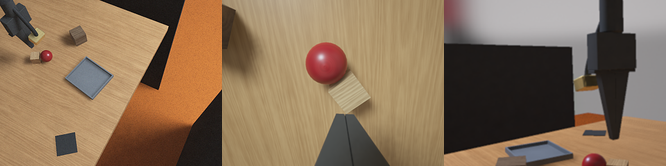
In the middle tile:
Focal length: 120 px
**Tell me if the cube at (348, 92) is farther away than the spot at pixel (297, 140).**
no

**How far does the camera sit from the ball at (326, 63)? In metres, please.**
0.115

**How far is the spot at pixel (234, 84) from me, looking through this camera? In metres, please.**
0.172

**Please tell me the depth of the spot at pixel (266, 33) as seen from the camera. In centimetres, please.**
15.3

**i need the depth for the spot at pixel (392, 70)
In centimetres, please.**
16.3

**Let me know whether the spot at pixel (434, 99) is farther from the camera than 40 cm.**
no

